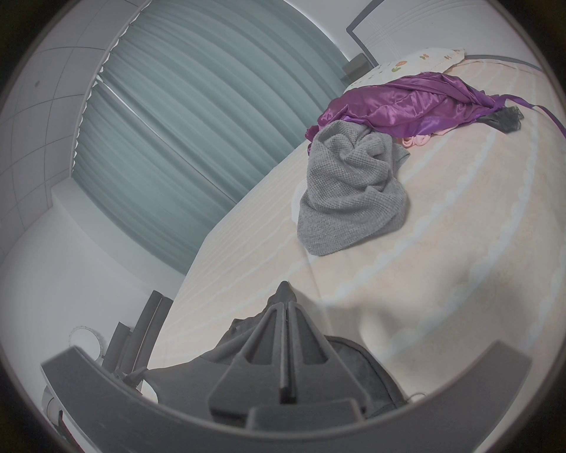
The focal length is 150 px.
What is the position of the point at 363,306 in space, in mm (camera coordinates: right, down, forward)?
(79, 78, 129)

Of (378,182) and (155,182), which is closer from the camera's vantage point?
(378,182)

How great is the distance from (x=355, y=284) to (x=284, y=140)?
1363 mm

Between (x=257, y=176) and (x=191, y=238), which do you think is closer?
(x=257, y=176)

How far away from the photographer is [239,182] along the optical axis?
1418 millimetres

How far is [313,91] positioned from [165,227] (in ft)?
7.353

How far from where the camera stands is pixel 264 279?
0.910 feet

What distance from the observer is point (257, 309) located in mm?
235

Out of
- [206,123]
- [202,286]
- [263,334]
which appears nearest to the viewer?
[263,334]

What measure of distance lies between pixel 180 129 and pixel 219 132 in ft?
1.284

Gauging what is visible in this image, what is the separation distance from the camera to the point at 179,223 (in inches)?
65.92

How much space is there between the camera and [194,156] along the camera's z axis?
1.252 metres

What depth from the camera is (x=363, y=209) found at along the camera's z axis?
159 millimetres

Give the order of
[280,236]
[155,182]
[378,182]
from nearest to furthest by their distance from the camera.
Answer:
[378,182] → [280,236] → [155,182]

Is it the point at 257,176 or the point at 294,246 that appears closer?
the point at 294,246

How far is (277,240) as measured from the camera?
13.30 inches

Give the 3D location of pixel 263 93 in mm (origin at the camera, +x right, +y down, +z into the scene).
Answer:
(-158, -1096, 1012)

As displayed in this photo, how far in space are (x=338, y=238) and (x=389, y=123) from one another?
0.212 metres

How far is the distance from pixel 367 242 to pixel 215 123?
148.5cm

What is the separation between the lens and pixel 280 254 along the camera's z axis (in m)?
0.293

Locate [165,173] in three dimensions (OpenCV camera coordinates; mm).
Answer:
(-1233, -555, 1317)

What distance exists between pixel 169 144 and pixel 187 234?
108.5 centimetres

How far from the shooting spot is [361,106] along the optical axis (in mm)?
189
